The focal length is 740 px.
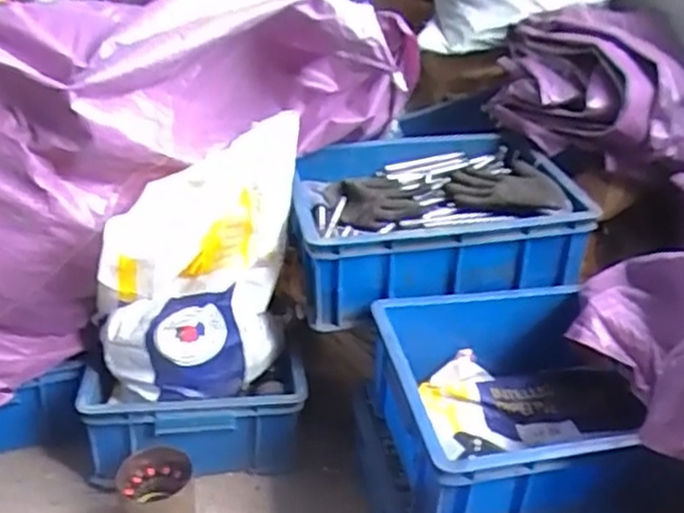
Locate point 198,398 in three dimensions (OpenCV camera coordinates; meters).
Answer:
(-0.188, 0.186, 0.972)

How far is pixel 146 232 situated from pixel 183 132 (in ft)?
0.653

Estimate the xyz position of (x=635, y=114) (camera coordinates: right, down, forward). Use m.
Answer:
(0.412, -0.200, 1.015)

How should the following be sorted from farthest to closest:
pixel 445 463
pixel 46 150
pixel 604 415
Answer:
pixel 604 415, pixel 46 150, pixel 445 463

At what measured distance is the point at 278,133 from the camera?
91.7 cm

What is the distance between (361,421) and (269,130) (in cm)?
41.5

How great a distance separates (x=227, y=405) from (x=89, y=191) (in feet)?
1.083

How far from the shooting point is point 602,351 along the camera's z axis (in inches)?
33.67

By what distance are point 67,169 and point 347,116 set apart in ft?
1.368

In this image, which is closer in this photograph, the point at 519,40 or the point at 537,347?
the point at 537,347

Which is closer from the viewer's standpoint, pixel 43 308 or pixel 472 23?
pixel 43 308

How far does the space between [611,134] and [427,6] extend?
597mm

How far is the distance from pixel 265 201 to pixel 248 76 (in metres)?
0.162

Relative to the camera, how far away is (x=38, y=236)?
847 mm

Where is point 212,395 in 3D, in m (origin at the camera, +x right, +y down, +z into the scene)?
(-0.170, 0.182, 0.977)

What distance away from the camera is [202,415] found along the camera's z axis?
0.976m

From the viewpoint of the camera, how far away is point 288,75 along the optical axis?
40.16 inches

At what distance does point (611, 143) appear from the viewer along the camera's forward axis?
1.065 metres

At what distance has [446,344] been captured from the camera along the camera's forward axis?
0.998m

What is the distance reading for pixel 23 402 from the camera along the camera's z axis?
1012mm

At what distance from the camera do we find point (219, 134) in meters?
1.051

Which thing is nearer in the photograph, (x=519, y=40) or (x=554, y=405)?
(x=554, y=405)

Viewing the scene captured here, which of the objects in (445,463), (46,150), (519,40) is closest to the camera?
(445,463)
